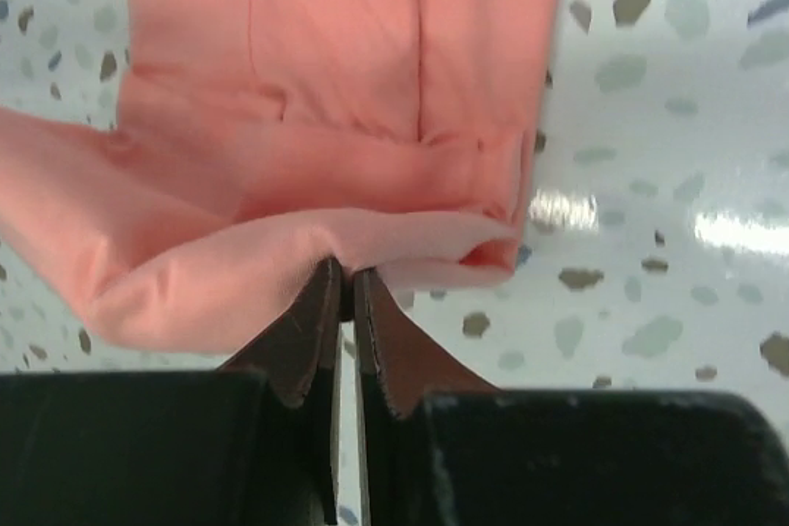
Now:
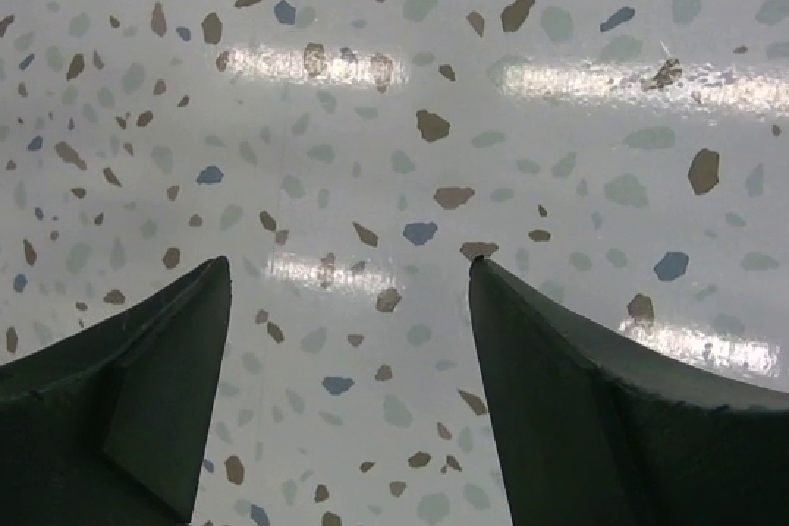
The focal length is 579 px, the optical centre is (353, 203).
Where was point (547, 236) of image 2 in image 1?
[664, 267]
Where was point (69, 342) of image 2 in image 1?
on the gripper
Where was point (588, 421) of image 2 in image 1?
on the gripper
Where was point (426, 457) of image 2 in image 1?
hidden
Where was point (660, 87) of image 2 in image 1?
out of view
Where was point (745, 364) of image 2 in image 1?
out of view
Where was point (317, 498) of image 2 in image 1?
hidden
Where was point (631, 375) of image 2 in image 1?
on the gripper
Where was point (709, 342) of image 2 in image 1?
out of view
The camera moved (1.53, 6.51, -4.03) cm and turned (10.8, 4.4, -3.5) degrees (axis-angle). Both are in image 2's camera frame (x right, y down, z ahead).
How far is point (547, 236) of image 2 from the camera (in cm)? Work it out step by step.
In image 1: (664, 267)
Lens distortion: small
Corrected for the turn = (664, 267) rotated by (-10.8, -4.4, 3.5) degrees = (613, 395)
Parallax in y = 395 - 236 = 159 px
Pixels from centre = 395 - 203 = 192 px
Depth = (focal length * move down - pixels from centre * move ahead) / parallax = (579 * 6.51 - 192 * (-4.03)) / 159 = (3769.29 - (-773.76)) / 159 = 4543.05 / 159 = 28.6 cm
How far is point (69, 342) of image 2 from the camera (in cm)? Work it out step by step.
In image 1: it moves with the camera, so can't triangulate
Depth ~ 9.1 cm
